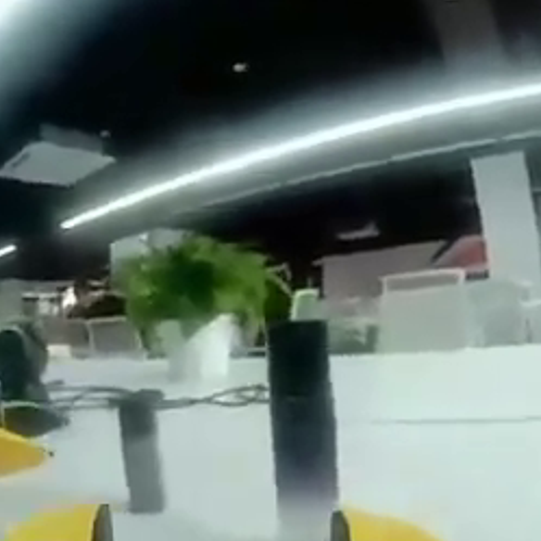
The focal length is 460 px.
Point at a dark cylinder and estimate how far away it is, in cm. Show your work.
Location: (296, 344)
Opposite edges: (272, 442), (335, 438)
Span in pixels = √((335 − 272)² + (442 − 438)²) = 63 px
Physical span ≈ 3.0 cm
Depth = focal length × physical span / span in pixels = 460 × 3.0 / 63 = 21.9 cm
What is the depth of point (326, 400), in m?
0.20
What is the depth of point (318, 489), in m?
0.20
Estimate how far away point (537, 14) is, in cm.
228.3
